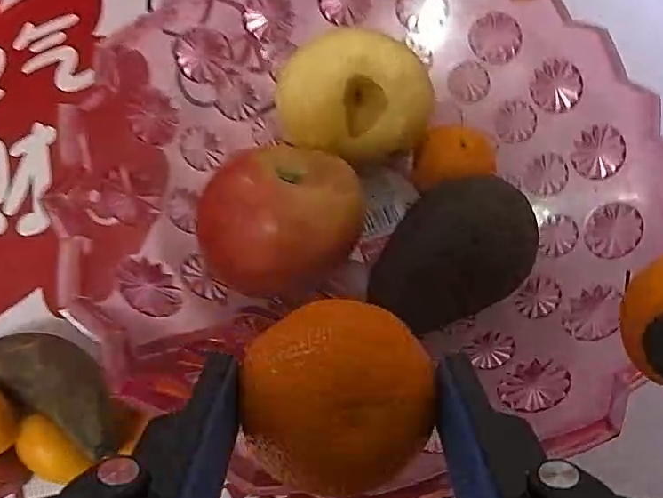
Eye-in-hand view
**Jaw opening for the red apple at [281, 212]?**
around 66 millimeters

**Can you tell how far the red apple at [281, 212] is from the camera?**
around 202 millimeters

